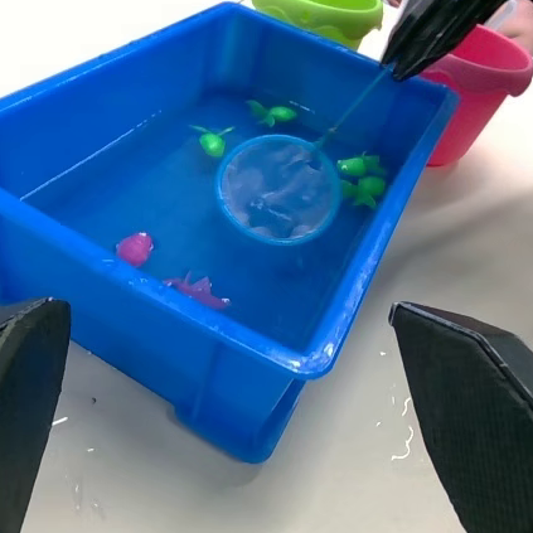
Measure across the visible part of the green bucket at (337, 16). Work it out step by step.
Physical size ~ 8.6 cm
Edge pixels: (274, 16), (381, 16)
Size in the image = 381 - 274 = 107 px
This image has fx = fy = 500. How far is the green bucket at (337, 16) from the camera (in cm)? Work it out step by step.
Depth = focal length * physical size / size in the image = 500 * 8.6 / 107 = 40.2 cm
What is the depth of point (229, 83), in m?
0.404
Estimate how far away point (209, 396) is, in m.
0.205
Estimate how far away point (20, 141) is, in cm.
24.3
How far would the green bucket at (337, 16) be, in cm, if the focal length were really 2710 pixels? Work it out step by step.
Depth = focal length * physical size / size in the image = 2710 * 8.6 / 107 = 217.8 cm
